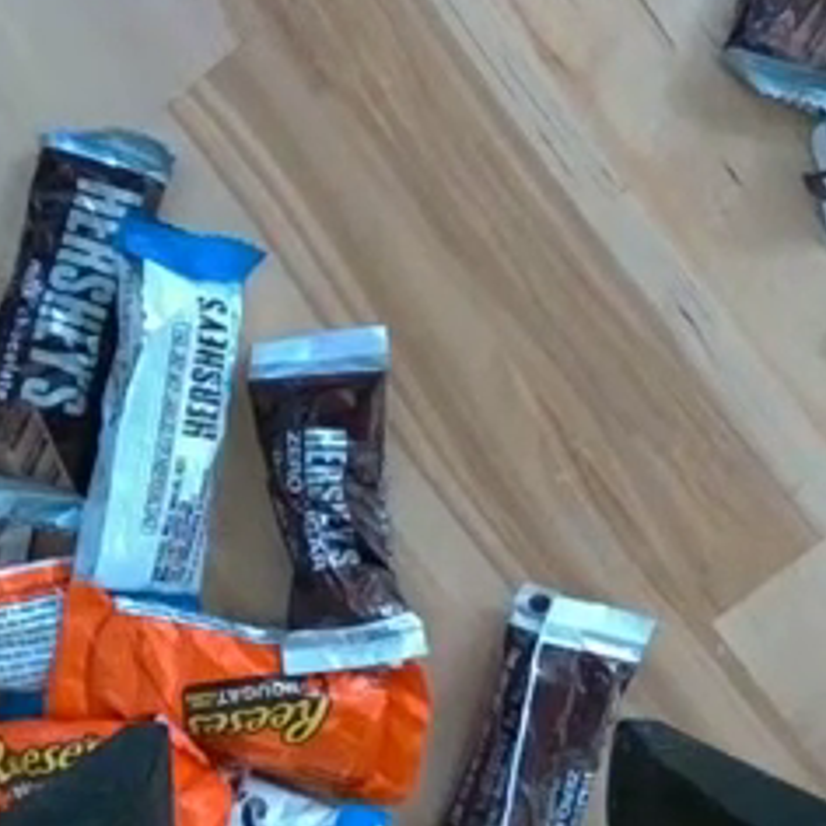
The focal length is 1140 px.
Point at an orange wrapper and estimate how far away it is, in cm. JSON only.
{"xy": [152, 663], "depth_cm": 24.5}
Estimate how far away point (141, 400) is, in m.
0.239
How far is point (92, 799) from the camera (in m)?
0.086
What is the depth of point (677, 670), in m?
0.269
